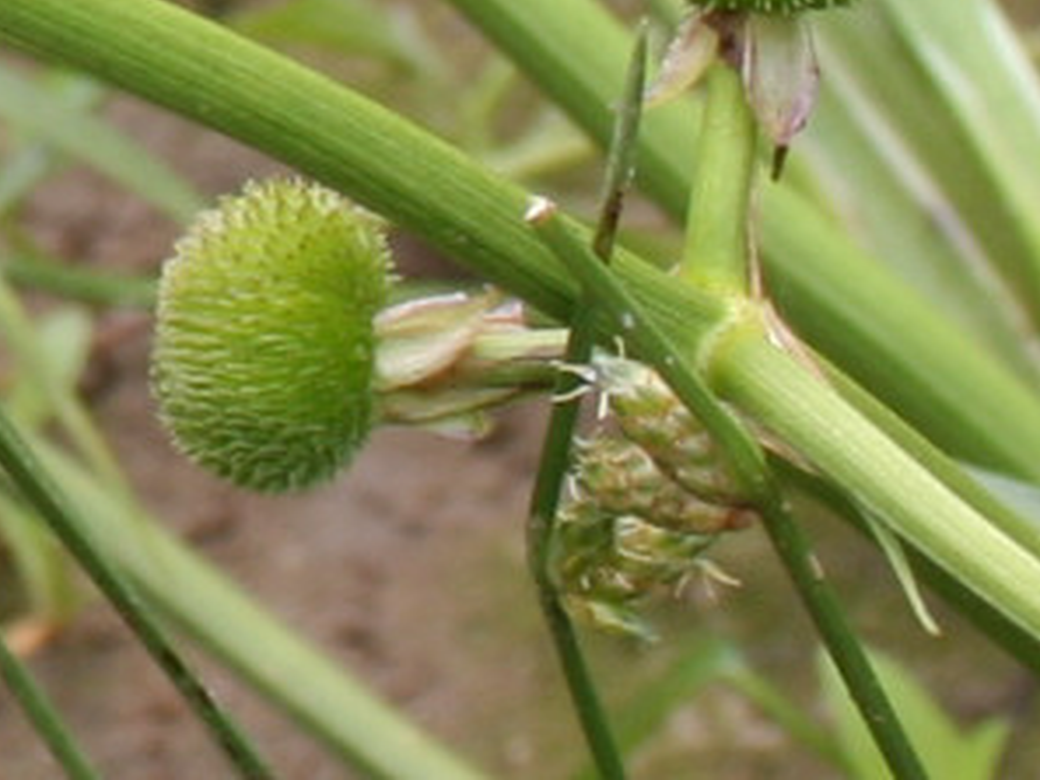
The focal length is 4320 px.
Quick question, how long is the bristly seed ball @ (271,334) (centimeters)? About 1.4 centimetres, I think.
In the real world, how wide is the thick green stem @ (723,190) (centimeters)? 0.3 centimetres wide.
From the bristly seed ball @ (271,334), how far is the thick green stem @ (723,190) (centimeters)? The distance is about 2.2 centimetres.
